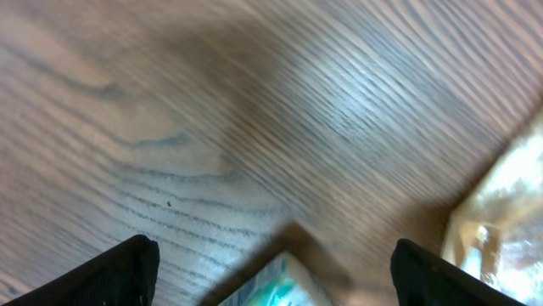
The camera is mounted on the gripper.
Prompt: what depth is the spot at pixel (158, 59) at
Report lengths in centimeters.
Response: The depth is 12.7 cm.

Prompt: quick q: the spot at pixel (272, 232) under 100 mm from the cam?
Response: Nope.

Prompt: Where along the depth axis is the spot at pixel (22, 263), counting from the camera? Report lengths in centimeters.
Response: The camera is 14.9 cm from the spot at pixel (22, 263).

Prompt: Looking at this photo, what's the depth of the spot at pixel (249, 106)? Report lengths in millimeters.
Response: The depth is 131 mm.

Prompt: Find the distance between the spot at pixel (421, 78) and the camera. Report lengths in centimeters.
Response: I'd estimate 12.7 cm.

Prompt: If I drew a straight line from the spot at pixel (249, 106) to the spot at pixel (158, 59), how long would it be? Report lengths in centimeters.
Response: Estimated: 4.7 cm.

